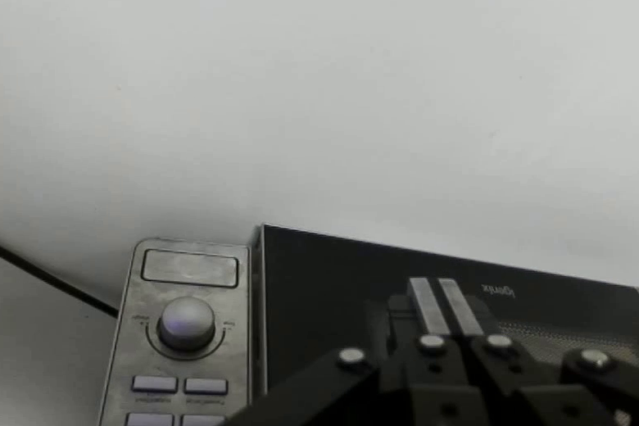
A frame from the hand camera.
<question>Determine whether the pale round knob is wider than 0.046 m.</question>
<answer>Nope</answer>
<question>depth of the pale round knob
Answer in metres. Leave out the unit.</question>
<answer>0.322</answer>
